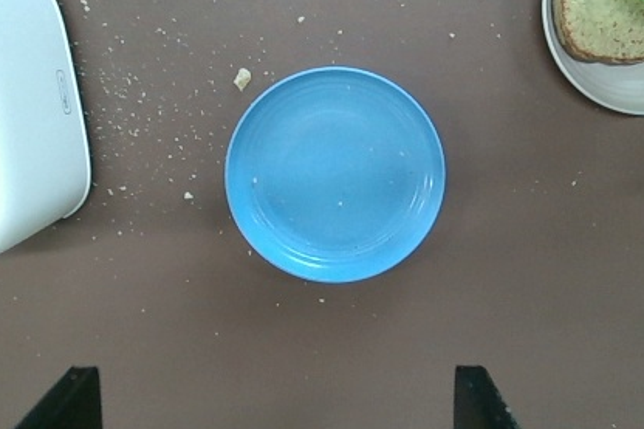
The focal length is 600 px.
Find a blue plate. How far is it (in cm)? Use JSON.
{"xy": [338, 174], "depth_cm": 55.8}
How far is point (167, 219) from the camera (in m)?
0.571
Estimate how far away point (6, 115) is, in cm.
41.5
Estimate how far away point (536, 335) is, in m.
0.588
